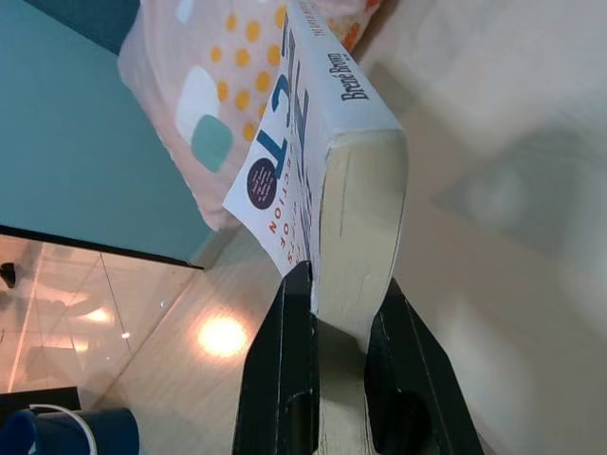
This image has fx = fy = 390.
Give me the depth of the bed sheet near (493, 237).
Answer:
8.6 in
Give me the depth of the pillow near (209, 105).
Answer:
13.2 in
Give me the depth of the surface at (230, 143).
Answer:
13.7 in
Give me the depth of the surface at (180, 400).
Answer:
40.3 in
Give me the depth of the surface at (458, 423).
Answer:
2.4 in
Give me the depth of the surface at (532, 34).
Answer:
9.4 in
